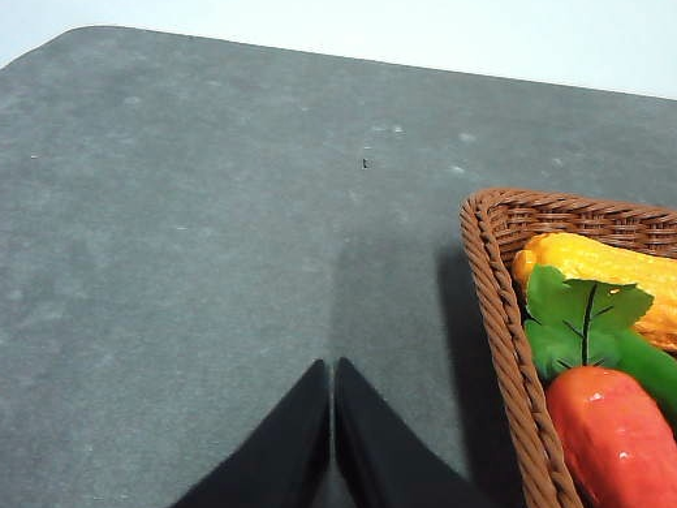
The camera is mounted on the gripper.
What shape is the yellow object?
Long and rounded
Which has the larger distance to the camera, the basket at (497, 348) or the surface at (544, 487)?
the basket at (497, 348)
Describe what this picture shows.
A brown woven basket holding a yellow item, a red item and green leaves sits at the right of a plain grey surface, with dark gripper fingers at the bottom.
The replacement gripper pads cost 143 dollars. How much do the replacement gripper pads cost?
143 dollars
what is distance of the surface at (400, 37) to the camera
70.5 cm
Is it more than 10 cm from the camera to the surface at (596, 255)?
yes
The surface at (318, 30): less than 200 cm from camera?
yes
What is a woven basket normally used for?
Holding or carrying things
